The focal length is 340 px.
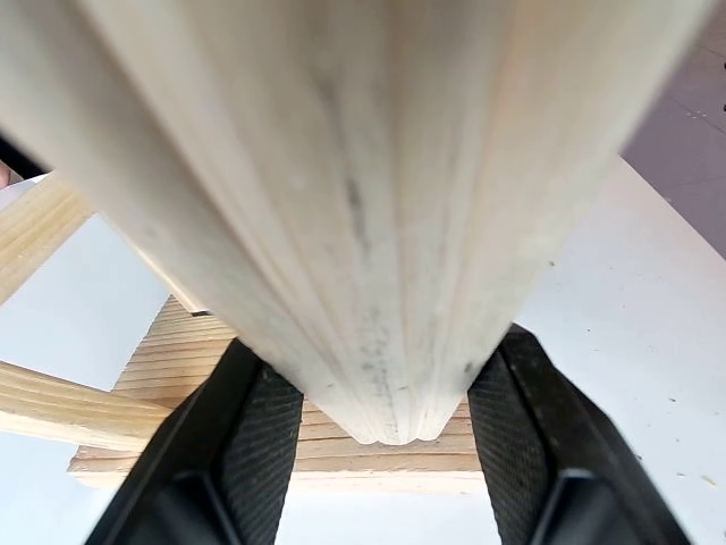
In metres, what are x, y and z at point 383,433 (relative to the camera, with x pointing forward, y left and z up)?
(0.101, -0.003, -0.041)

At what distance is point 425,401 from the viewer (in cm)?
8.0

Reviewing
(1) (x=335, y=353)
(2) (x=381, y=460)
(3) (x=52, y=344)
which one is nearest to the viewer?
(1) (x=335, y=353)

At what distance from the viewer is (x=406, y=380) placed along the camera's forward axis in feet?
0.23

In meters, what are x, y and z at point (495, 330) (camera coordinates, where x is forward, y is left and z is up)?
(0.063, -0.022, -0.007)

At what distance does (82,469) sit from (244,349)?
19.1cm

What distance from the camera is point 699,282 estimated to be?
19.9 cm

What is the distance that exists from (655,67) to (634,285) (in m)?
0.21

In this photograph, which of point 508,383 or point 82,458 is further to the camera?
point 82,458

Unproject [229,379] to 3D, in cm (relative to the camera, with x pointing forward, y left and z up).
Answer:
(6.2, 2.6, -1.5)

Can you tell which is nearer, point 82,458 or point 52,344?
point 82,458

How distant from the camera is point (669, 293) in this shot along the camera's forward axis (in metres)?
0.20

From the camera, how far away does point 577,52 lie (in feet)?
0.11

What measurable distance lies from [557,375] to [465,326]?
0.066 feet

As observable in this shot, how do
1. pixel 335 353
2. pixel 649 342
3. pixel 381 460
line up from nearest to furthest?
1. pixel 335 353
2. pixel 381 460
3. pixel 649 342

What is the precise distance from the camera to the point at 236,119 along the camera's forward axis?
3.5 cm

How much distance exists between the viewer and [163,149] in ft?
0.12

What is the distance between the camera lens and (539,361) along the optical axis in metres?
0.07

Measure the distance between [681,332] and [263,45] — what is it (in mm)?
233

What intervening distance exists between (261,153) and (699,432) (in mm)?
207

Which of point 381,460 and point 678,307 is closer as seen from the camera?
point 381,460

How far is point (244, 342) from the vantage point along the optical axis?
6.8 centimetres

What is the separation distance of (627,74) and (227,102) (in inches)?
1.58
